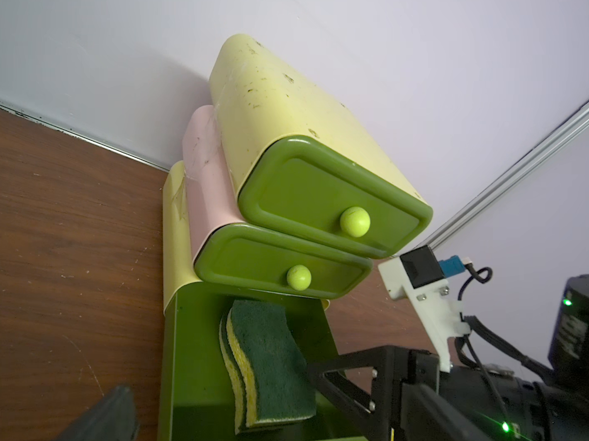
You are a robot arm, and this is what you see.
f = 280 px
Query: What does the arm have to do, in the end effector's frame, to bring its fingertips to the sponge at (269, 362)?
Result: 0.3 centimetres to the right, 14.7 centimetres down and 12.5 centimetres forward
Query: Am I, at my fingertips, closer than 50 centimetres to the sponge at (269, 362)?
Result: Yep
